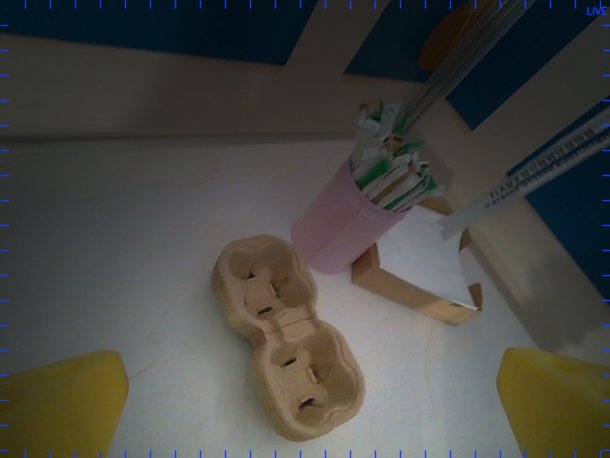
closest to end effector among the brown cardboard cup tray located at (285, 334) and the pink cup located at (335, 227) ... the brown cardboard cup tray
